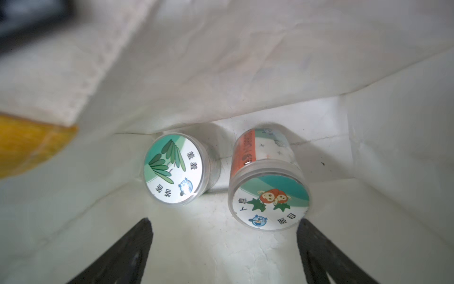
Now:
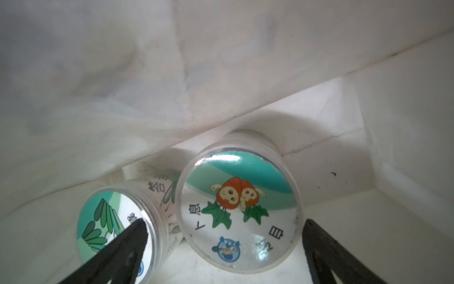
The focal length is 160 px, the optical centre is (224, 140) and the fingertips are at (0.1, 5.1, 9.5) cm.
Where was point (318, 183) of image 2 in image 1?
[312, 169]
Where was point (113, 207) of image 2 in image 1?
[178, 146]
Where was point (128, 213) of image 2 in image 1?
[188, 151]
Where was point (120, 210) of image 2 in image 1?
[182, 149]
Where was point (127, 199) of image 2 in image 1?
[190, 142]
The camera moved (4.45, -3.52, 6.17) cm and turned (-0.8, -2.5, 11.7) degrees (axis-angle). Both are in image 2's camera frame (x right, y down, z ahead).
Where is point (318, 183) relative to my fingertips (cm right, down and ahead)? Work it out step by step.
Match in image 1: (312, 169)
Lens distortion: small
Without the rotation = (312, 169) rotated by (0.8, 2.5, -11.7) degrees = (325, 148)
Disparity in y = 148 - 183 = -35 px
Pixels from centre = 148 - 140 = 8 px
Depth = (focal length * move down - pixels from centre * move ahead) / disparity = (160 * (-3.52) - 8 * 6.17) / (-35) = (-563.2 - 49.36) / (-35) = -612.56 / (-35) = 17.5 cm
Right of the camera ~ 10.3 cm
Down from the camera ~ 4.4 cm
From the fingertips = (right, down, depth) - fingertips = (10.3, 4.4, 17.5) - (0.1, 5.1, 9.5) = (10.2, -0.7, 8.0) cm
Between the fingers? no
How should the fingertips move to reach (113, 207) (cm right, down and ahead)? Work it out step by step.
Match in image 1: (178, 146)
Lens distortion: small
Without the rotation = (178, 146) rotated by (0.8, 2.5, -11.7) degrees = (187, 152)
Disparity in x = 187 - 113 = 74 px
Pixels from centre = 187 - 224 = -37 px
Depth = (focal length * move right - pixels from centre * move ahead) / disparity = (160 * 4.45 - (-37) * 6.17) / 74 = (712 - (-228.29)) / 74 = 940.29 / 74 = 12.7 cm
Right of the camera ~ -8.8 cm
Down from the camera ~ 5.0 cm
From the fingertips = (right, down, depth) - fingertips = (-8.8, 5.0, 12.7) - (0.1, 5.1, 9.5) = (-8.9, -0.1, 3.2) cm
Between the fingers? no
